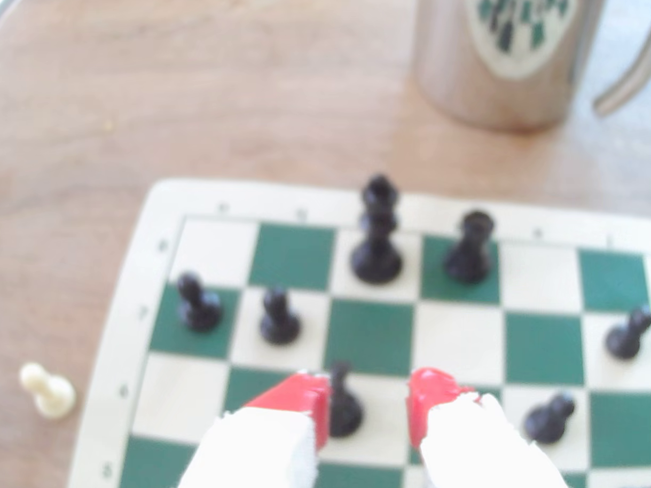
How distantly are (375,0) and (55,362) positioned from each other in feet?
0.996

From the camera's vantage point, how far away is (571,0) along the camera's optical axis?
27.5 cm

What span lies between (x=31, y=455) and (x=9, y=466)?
0.013 metres

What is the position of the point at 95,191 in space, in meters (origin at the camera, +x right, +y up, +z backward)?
(-0.121, 0.028, -0.327)

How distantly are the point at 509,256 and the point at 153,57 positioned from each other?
24.9cm

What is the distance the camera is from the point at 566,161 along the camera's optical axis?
1.076 ft

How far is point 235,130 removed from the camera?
0.347 metres

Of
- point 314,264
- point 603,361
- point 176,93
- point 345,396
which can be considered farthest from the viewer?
point 176,93

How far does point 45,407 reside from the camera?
0.250 metres

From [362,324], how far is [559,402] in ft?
0.299

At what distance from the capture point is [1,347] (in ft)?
0.901

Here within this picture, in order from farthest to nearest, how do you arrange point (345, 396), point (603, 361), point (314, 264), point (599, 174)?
point (599, 174)
point (314, 264)
point (603, 361)
point (345, 396)

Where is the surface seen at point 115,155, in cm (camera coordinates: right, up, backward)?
(-11.5, 4.9, -34.1)

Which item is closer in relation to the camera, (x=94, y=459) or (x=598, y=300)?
(x=94, y=459)

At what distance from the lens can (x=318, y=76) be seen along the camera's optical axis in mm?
371

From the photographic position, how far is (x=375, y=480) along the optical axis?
9.34 inches

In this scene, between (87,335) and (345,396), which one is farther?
(87,335)

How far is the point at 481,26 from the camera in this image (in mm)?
294

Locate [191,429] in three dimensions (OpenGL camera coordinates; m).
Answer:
(-0.054, -0.074, -0.251)

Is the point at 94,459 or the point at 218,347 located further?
the point at 218,347

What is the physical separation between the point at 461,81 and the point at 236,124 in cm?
12.1

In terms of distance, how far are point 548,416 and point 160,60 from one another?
304mm

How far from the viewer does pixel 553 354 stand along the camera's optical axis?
10.38 inches
